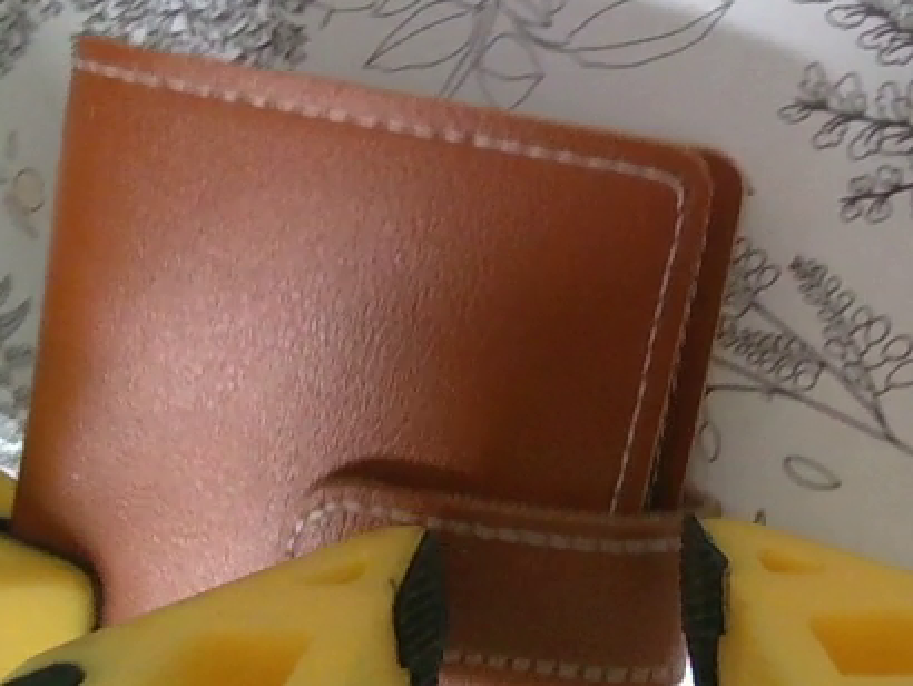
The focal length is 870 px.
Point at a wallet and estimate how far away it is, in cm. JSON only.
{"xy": [348, 308], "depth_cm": 9.4}
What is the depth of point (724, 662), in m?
0.079
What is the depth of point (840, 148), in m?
0.099
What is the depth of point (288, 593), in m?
0.074
